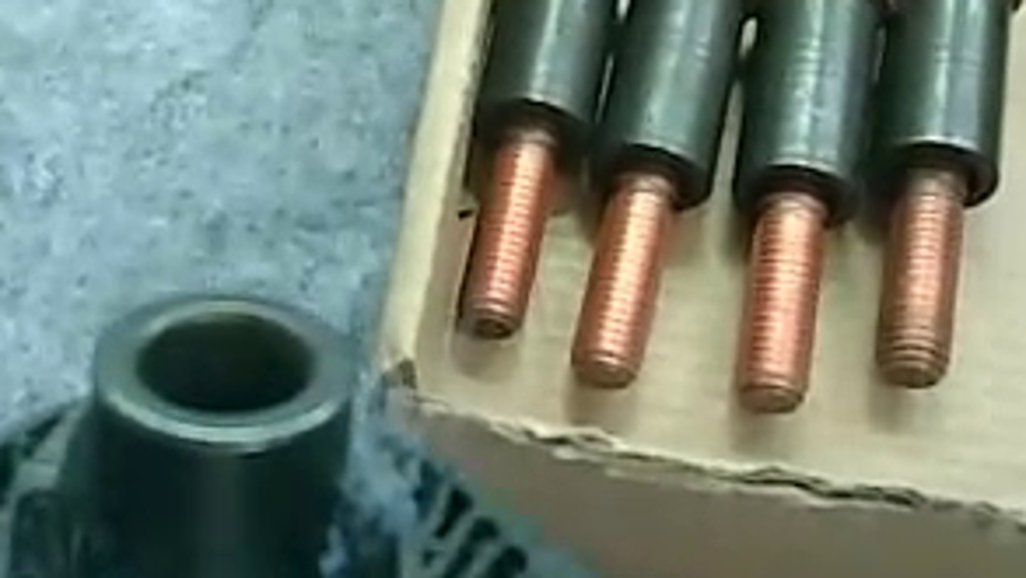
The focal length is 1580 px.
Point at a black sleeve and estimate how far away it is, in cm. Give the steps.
Pixel: (208, 520)
Edges: (102, 541), (329, 564)
Span in pixels = √((329 - 102)² + (564 - 541)²) = 228 px
Actual span ≈ 1.7 cm
Distance from the camera = focal length · actual span / span in pixels = 1580 · 1.7 / 228 = 11.8 cm
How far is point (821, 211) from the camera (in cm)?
22.5
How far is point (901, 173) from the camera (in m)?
0.229
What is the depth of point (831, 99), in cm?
22.8
